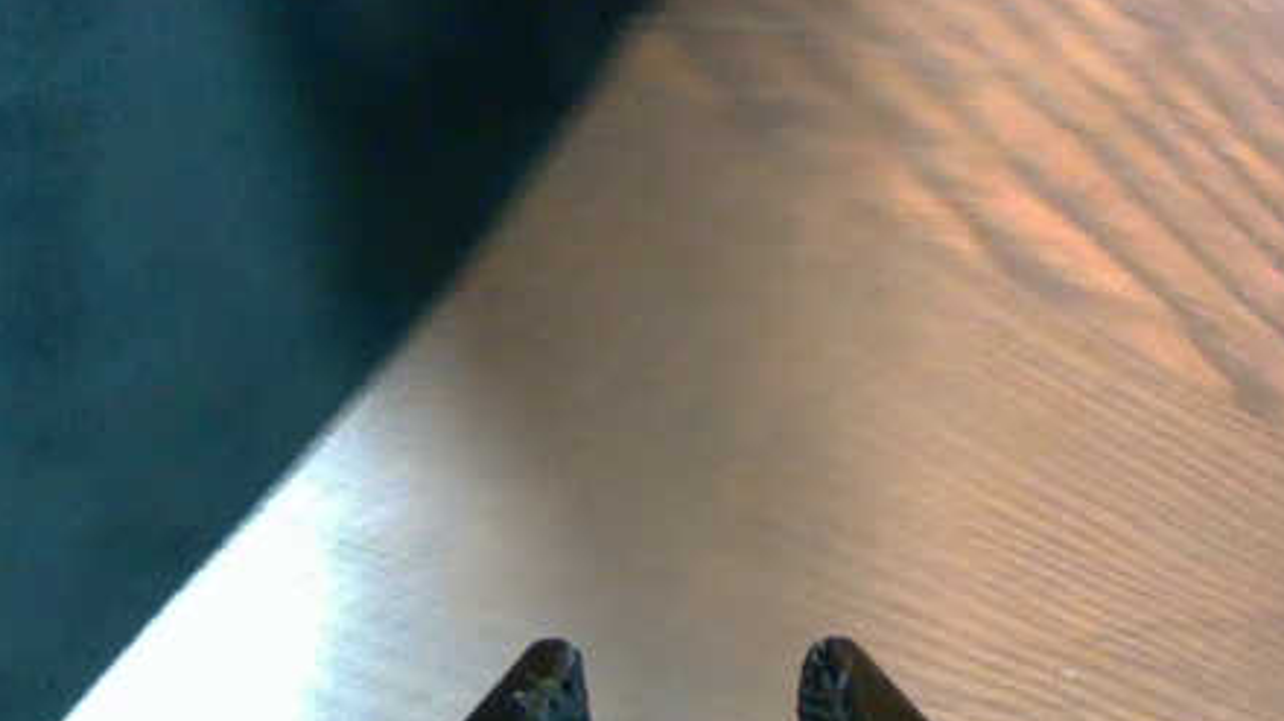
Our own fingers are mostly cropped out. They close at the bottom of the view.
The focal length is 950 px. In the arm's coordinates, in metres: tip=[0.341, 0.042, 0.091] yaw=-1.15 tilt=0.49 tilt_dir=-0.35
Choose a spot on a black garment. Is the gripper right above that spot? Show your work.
Black garment: at (179, 59)
Going straight down, the gripper lands at: (512, 467)
Offset right in the picture ≈ -0.054 m
Offset up in the picture ≈ 0.072 m
Picture right, in the arm's axes = (cos(yaw), sin(yaw)) = (cos(-1.15), sin(-1.15)) = (0.408, -0.913)
Picture up, in the arm's axes = (-sin(yaw), cos(yaw)) = (0.913, 0.408)
Move = offset right · picture right + offset up · picture up = -0.054 · (0.408, -0.913) + 0.072 · (0.913, 0.408) = (0.044, 0.079) m
Target = tip + move = (0.341, 0.042) + (0.044, 0.079) = (0.385, 0.121) m
Length of the move = √(0.044² + 0.079²) = 0.090 m
Lined up (within 0.02 m)? 0.090 ≥ 0.02, so no
